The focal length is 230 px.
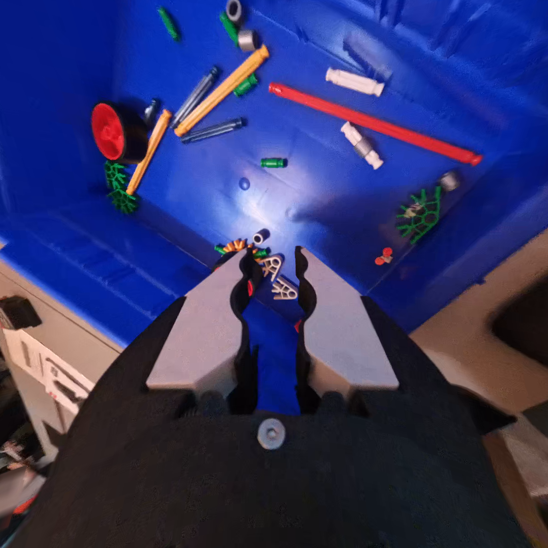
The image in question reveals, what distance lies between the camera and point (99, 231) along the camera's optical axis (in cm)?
20.6

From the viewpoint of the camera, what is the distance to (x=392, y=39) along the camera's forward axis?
94 mm

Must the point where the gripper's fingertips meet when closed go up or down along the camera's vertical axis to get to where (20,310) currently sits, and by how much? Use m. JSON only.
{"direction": "down", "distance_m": 0.078}

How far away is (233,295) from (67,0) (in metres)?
0.209

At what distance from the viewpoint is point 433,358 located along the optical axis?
193 millimetres

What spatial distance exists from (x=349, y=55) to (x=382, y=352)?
0.524 ft

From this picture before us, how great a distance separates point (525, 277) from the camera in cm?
14.8

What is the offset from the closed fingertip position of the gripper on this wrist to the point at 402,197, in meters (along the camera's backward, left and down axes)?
(0.001, -0.084, -0.035)

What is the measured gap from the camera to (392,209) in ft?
0.510

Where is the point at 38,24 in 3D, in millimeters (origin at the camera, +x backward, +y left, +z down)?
(-135, 138, -146)

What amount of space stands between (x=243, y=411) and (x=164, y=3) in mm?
272

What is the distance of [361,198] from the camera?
15.9 cm

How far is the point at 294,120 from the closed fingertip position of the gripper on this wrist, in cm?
8.8

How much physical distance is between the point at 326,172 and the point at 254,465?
16.3cm

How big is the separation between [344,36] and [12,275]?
56.2 cm

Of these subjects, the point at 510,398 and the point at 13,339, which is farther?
the point at 13,339

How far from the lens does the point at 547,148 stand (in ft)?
0.324

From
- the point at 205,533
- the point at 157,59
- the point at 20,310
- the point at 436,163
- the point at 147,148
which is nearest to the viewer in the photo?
the point at 205,533

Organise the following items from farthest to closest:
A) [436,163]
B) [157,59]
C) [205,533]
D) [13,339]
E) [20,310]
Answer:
[13,339]
[20,310]
[157,59]
[436,163]
[205,533]

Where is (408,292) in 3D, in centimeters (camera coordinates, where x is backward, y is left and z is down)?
(-13.6, -7.9, 1.1)

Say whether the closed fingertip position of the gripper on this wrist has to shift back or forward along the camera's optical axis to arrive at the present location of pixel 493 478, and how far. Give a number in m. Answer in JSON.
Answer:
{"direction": "back", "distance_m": 0.105}

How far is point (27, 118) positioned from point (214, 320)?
202 mm

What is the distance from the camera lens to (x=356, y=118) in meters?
0.137

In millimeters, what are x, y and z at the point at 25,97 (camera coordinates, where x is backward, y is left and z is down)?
(-148, 160, -114)

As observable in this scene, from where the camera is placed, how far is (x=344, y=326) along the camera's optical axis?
8.0 cm

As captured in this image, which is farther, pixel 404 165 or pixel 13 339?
pixel 13 339
